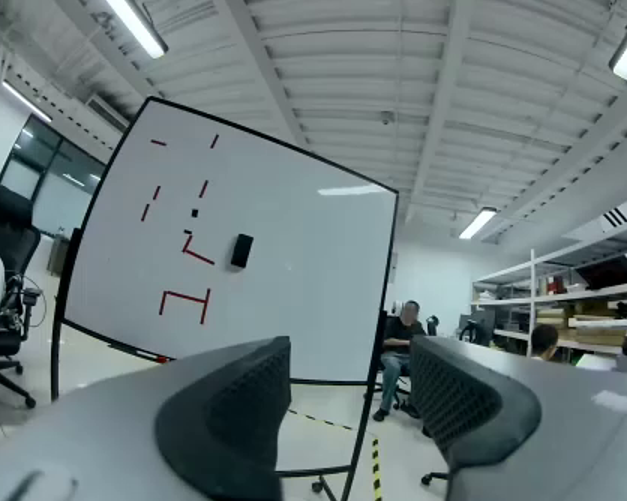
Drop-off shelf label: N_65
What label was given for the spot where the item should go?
The item should go to the drop-off shelf labelled N_65.
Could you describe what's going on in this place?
This is a bright indoor workspace with a large whiteboard on a stand, seen between the two jaws of a gripper. Someone is sitting in a chair behind the board, and shelves loaded with boxes and other items line the right side. Long lights hang from a white ribbed ceiling.
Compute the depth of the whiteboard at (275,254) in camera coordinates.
2.8 feet.
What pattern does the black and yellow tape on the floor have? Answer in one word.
Striped
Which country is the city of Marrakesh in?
Morocco
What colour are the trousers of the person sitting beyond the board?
The seated person's trousers are blue.
